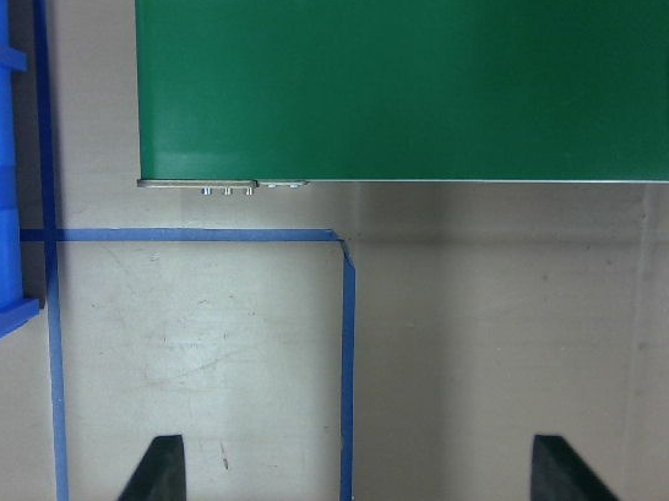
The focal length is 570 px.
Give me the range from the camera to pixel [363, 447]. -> ~48.6 centimetres.
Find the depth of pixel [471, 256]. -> ~46.7 centimetres.
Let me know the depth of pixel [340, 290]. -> ~46.6 centimetres.
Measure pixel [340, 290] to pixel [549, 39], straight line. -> ~23.8 centimetres.
